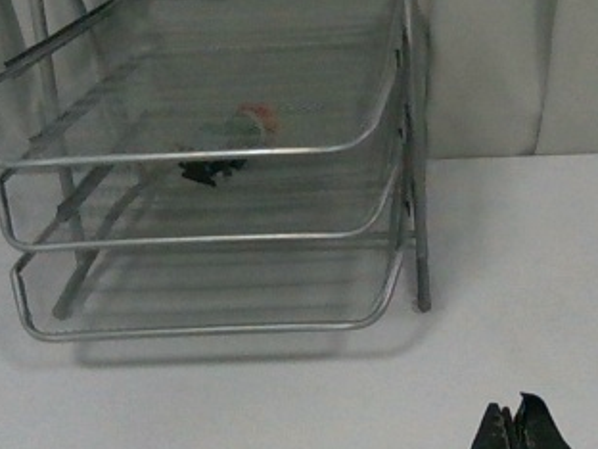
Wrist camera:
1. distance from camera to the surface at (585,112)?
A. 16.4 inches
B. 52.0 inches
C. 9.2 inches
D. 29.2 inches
D
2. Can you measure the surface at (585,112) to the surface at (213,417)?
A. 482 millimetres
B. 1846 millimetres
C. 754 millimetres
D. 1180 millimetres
A
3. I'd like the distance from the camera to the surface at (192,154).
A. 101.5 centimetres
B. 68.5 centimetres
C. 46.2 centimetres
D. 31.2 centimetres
C
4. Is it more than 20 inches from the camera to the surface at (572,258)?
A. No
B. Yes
B
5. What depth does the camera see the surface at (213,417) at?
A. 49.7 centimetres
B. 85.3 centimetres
A
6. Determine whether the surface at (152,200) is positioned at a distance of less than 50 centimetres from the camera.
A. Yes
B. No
B
